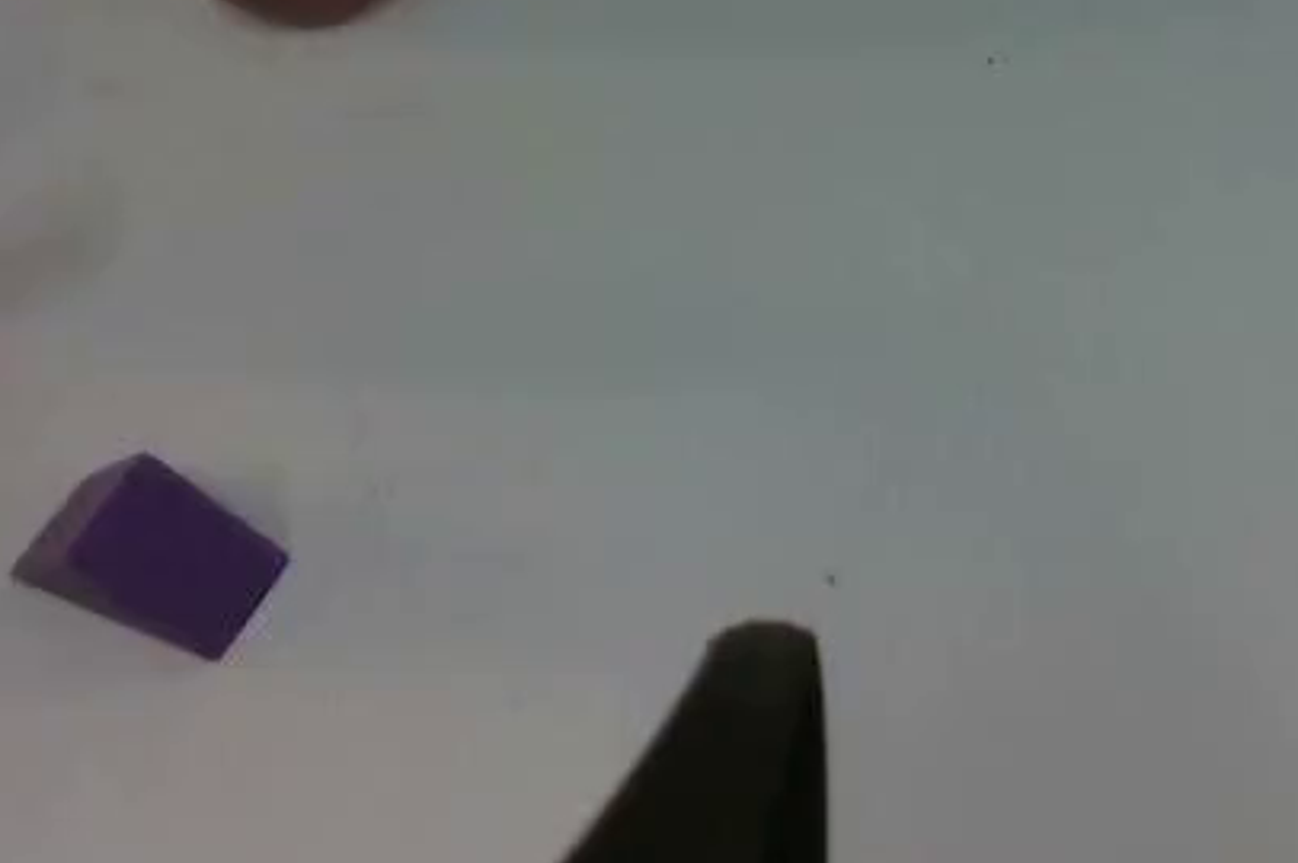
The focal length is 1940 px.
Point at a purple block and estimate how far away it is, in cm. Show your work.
Position in the image: (139, 548)
Edges: (66, 503), (241, 627)
Size in pixels = √((241 - 66)² + (627 - 503)²) = 214 px
Actual size ≈ 4.7 cm
Depth = focal length × actual size / size in pixels = 1940 × 4.7 / 214 = 42.6 cm
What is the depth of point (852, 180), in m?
0.522
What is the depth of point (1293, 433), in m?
0.466
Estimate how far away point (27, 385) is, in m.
0.488
